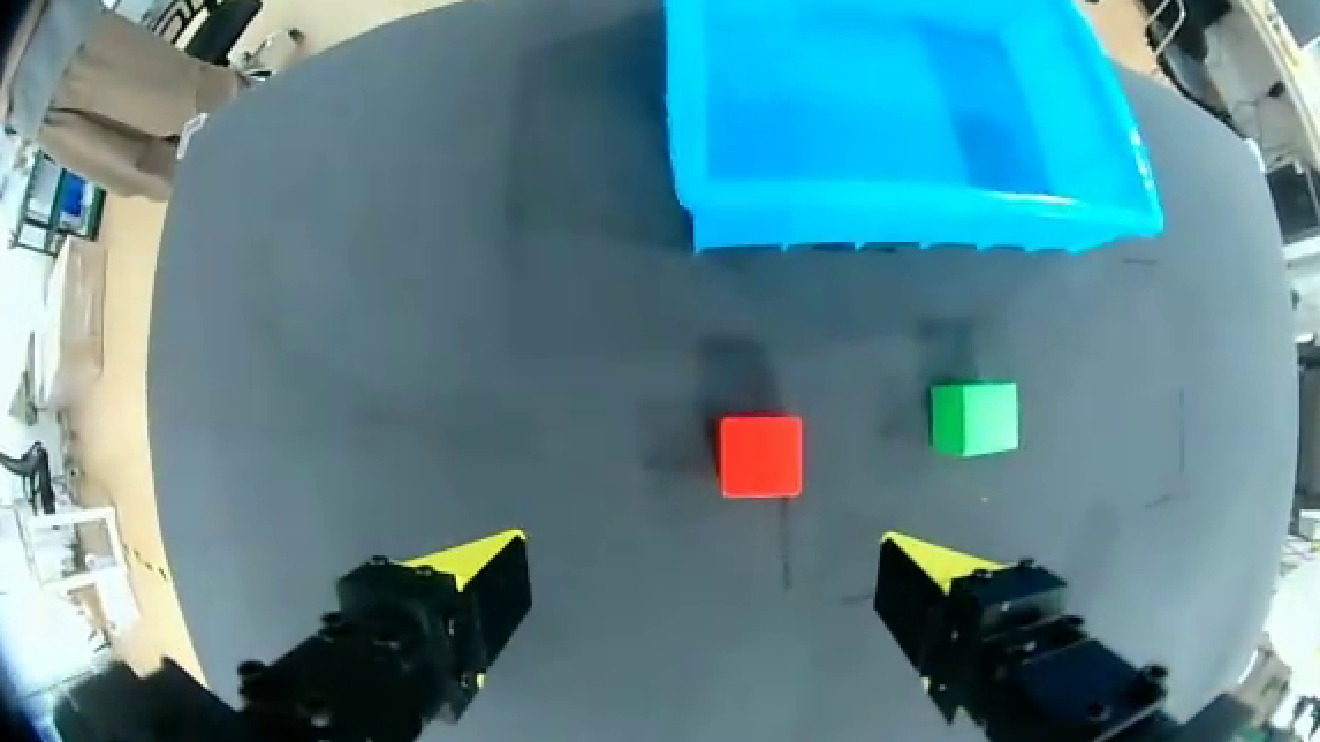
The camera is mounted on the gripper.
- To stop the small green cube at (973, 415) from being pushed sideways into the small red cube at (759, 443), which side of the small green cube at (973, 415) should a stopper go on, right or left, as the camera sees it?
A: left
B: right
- A: left
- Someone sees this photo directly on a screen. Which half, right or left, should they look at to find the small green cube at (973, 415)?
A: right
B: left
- A: right
